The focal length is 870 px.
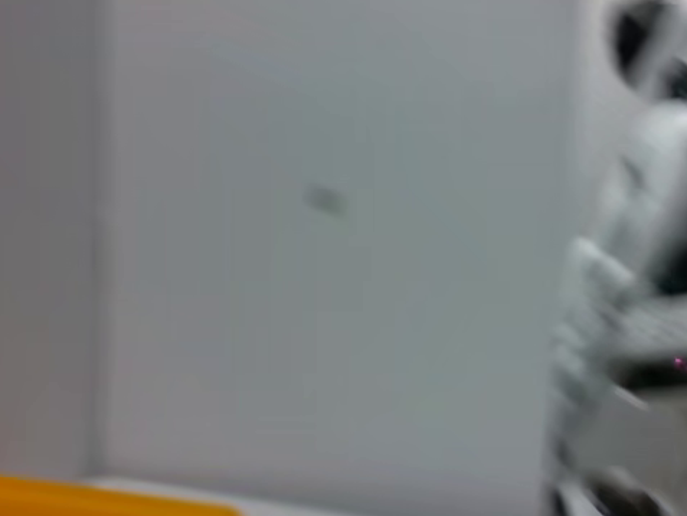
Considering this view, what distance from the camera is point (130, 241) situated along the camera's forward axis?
30.59 inches

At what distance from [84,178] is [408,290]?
0.959 feet

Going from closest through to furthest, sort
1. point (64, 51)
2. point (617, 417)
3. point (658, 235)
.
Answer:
point (64, 51) < point (658, 235) < point (617, 417)

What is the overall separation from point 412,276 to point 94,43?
0.335m

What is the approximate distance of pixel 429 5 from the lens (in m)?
0.730

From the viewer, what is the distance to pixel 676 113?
1896 mm

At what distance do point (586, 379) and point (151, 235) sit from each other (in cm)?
131.6

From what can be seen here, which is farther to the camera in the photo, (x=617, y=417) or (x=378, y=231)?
(x=617, y=417)

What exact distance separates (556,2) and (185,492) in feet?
1.727

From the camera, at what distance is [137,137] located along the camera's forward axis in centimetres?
76.4

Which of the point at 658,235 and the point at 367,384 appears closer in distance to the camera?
the point at 367,384

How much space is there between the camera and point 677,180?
72.74 inches

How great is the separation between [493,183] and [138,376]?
0.359m

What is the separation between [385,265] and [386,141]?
0.349ft

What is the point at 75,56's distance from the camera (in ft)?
2.294

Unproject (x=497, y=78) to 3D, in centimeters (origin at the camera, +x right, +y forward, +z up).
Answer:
(12.6, 73.4, 14.8)

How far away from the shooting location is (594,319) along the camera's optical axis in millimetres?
1923

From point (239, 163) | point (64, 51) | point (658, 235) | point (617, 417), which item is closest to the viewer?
point (64, 51)

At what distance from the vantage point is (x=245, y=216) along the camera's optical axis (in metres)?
0.766

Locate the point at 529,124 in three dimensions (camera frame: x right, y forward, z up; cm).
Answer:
(15.3, 73.7, 11.0)

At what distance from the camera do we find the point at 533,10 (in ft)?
2.380

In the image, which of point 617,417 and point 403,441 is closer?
point 403,441

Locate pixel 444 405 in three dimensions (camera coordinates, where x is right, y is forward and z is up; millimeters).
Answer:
(88, 772, -129)
